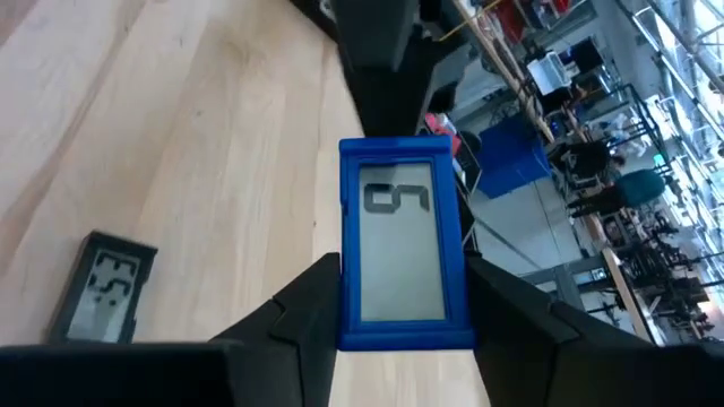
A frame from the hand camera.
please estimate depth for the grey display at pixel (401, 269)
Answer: 98 mm
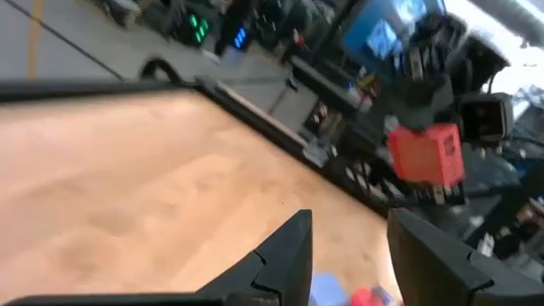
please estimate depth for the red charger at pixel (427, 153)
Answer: 285 mm
